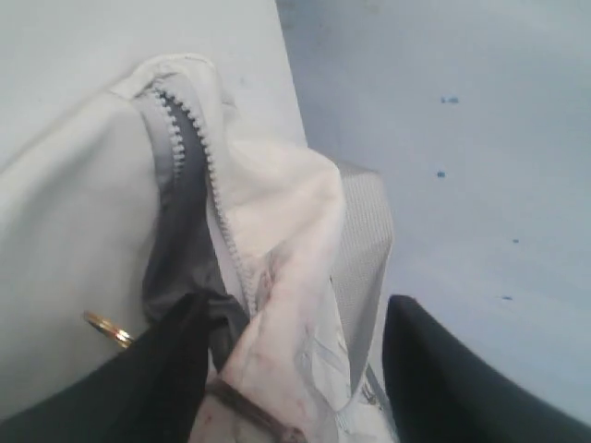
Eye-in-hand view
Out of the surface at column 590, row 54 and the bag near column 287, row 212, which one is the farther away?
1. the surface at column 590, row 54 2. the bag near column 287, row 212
1. the surface at column 590, row 54

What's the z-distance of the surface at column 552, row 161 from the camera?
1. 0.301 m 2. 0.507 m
1. 0.301 m

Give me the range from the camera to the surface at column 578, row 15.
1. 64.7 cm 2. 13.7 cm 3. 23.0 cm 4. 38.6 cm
3. 23.0 cm

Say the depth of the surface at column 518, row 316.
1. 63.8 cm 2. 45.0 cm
2. 45.0 cm

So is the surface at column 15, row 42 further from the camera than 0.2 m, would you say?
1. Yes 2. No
2. No

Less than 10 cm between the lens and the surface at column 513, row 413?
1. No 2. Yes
2. Yes

